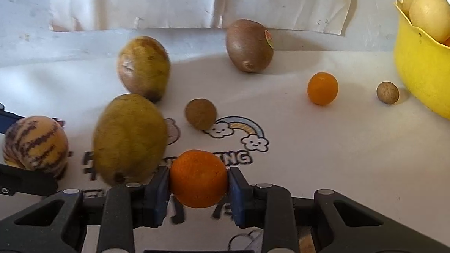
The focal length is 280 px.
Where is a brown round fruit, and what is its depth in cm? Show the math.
Location: (249, 43)
Edges: (225, 45), (272, 45)
Apparent size = 272 - 225 = 47 px
Real size ≈ 5.1 cm
Distance from the camera = focal length · real size / apparent size = 280 · 5.1 / 47 = 30.4 cm
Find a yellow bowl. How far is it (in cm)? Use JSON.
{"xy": [438, 71], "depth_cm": 22.7}
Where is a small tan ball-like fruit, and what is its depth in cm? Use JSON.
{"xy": [388, 93], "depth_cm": 27.7}
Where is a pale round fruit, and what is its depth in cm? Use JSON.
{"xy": [430, 11], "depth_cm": 20.9}
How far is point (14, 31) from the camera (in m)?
0.294
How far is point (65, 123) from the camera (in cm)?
24.6
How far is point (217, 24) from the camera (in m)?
0.325
